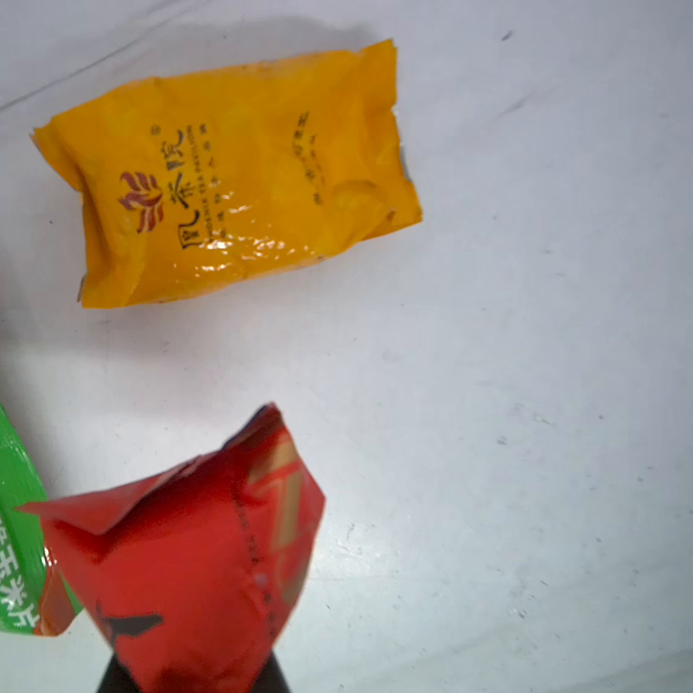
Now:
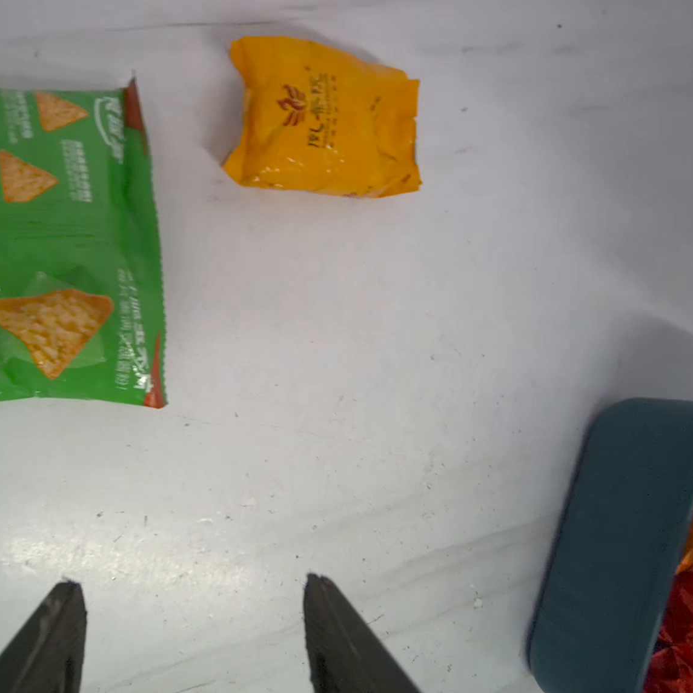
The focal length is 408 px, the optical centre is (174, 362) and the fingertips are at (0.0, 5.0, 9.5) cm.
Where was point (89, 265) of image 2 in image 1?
out of view
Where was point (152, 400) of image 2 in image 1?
[43, 630]
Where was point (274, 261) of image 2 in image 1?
[211, 378]
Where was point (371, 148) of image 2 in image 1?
[302, 205]
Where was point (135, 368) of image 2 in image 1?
[7, 607]
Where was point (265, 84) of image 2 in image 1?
[97, 178]
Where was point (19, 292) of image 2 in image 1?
out of view
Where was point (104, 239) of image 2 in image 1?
out of view
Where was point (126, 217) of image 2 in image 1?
out of view
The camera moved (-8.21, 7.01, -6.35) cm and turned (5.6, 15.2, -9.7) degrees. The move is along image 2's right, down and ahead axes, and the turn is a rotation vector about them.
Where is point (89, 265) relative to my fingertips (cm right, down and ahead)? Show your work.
In image 1: out of view, so can't triangulate
Depth by eye ~ 15.0 cm
Right of the camera ~ -3.1 cm
Down from the camera ~ -3.4 cm
Offset = (right, down, depth) - fingertips = (-3.1, -3.4, 15.0) - (0.0, 5.0, 9.5) = (-3.1, -8.4, 5.5) cm
Between the fingers? no
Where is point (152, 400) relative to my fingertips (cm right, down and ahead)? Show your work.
In image 1: (43, 630)
Lens distortion: small
Corrected for the turn = (43, 630) rotated by (-5.6, -15.2, 9.7) degrees = (-169, 698)
Parallax in x = -169 - 152 = -321 px
Pixels from centre = -169 - 174 = -343 px
Depth = (focal length * move right - pixels from centre * move ahead) / parallax = (408 * (-8.21) - (-343) * (-6.35)) / (-321) = (-3349.68 - 2178.05) / (-321) = -5527.73 / (-321) = 17.2 cm
Right of the camera = (x - centre x) * depth / focal length = (152 - 174) * 17.2 / 408 = -0.9 cm
Down from the camera = (y - centre y) * depth / focal length = (400 - 362) * 17.2 / 408 = 1.6 cm
Offset = (right, down, depth) - fingertips = (-0.9, 1.6, 17.2) - (0.0, 5.0, 9.5) = (-0.9, -3.4, 7.7) cm
Between the fingers? no
